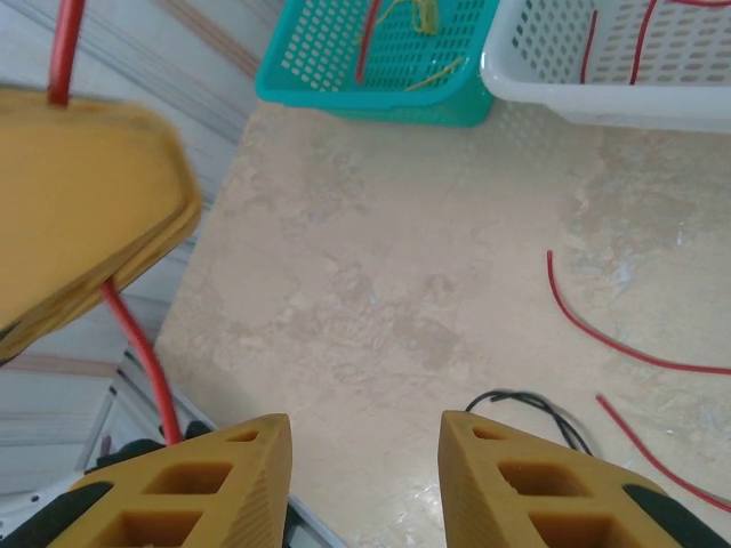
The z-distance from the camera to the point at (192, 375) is 590mm.
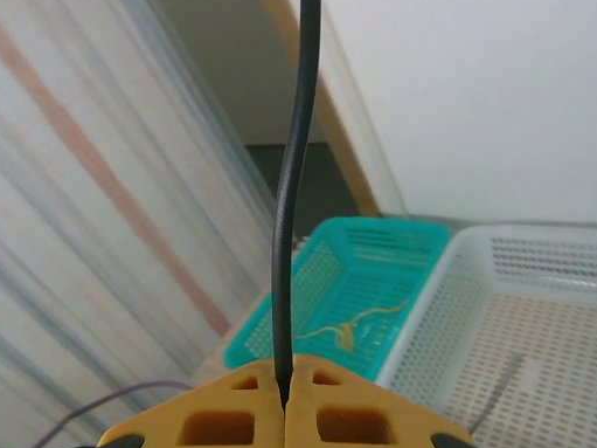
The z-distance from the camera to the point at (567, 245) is 634mm.
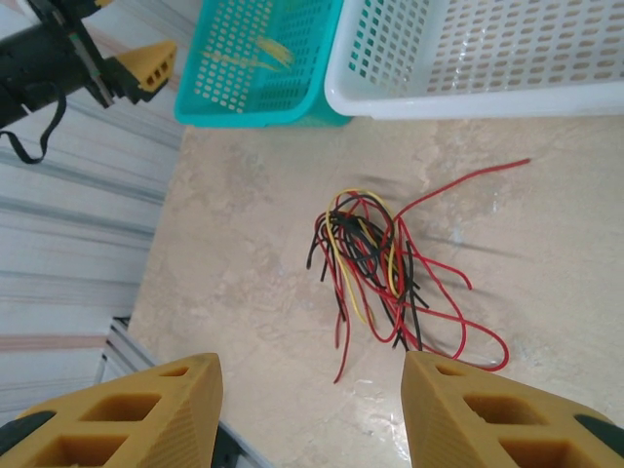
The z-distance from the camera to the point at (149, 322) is 664mm.
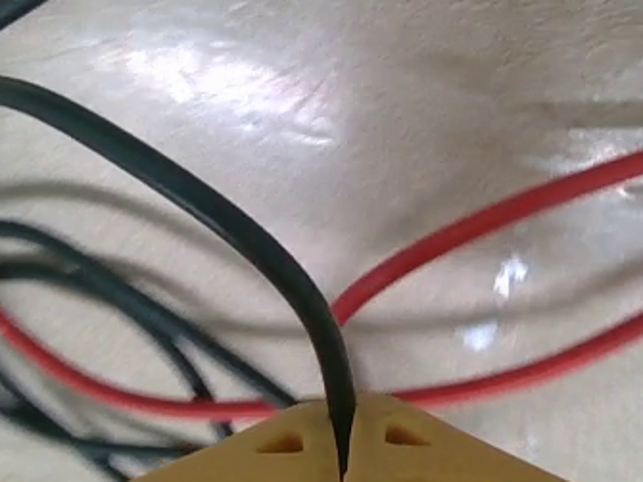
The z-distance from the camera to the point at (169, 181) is 79mm.
